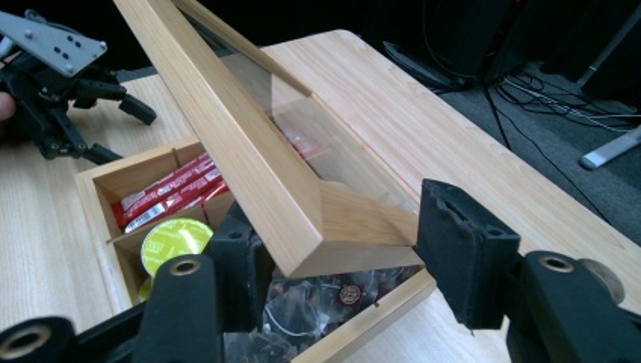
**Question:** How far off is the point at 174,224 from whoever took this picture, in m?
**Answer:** 0.251 m.

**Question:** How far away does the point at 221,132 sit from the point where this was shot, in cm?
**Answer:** 8.0 cm.

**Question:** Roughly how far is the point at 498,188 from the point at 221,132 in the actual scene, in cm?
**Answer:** 40.7 cm.

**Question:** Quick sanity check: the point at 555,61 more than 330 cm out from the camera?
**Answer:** Nope.

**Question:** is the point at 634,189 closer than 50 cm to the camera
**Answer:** Nope.

